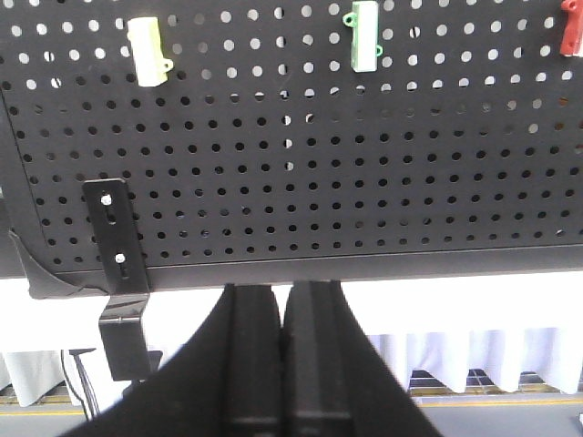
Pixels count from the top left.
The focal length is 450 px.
**Question:** Depth-wise, which is further back, the point at (264, 132) or the point at (144, 288)?
**Answer:** The point at (144, 288) is the more distant one.

**Question:** From this vantage point, how far off is the point at (486, 189)? Measure in cm.
**Answer:** Close to 31.0cm.

**Question:** What's the depth to the point at (442, 328)? Measure in cm.
**Answer:** Approximately 32.0cm.

